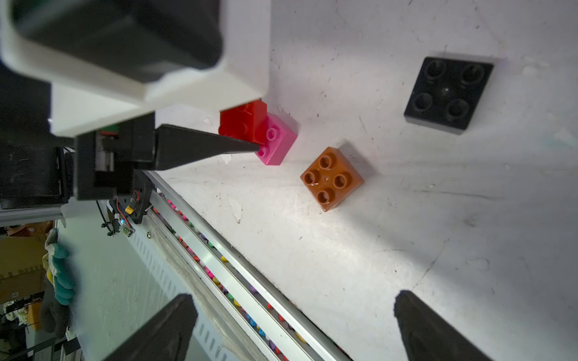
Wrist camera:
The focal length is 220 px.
**What's the z-distance of the spot at (475, 136) from the camera (inches)? Digits only.**
4.9

**Which one is more distant from the lens: the spot at (143, 89) or the spot at (74, 292)?**
spot at (74, 292)

**How far is it from the spot at (239, 233) over to the spot at (74, 292) (inches)? Digits only.**
23.3

**what's the real distance the spot at (538, 37) to the spot at (39, 204)
Answer in inches. Digits only.**
18.7

**what is distance of the spot at (39, 204) to the camera
Answer in inches. Digits only.**
10.7

